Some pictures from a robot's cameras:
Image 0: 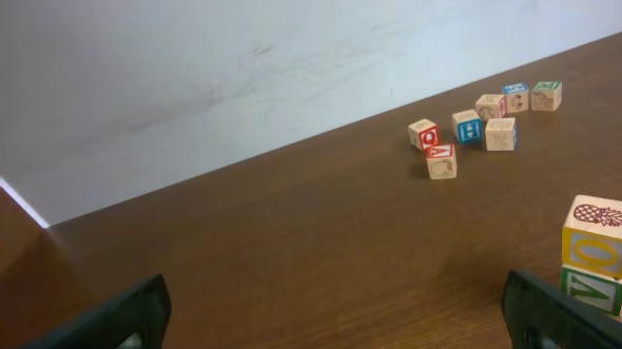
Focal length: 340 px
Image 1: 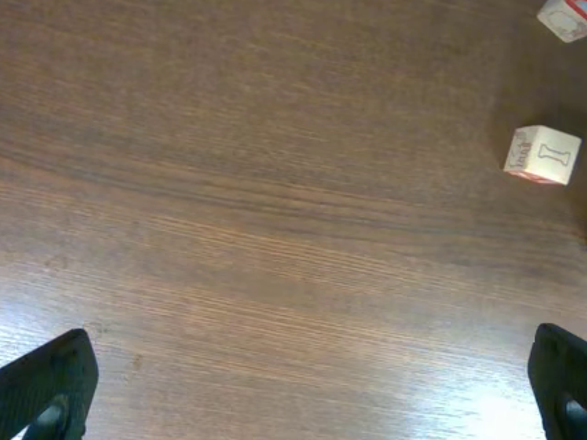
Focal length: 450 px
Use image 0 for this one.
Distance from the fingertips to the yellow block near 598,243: seven inches.
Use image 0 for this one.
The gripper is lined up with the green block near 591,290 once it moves six inches to the right and three inches down.
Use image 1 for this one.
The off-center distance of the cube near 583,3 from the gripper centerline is seven inches to the right.
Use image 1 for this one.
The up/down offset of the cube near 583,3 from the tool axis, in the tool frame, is two inches up.
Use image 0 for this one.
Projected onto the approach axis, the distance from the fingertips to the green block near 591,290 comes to three inches.
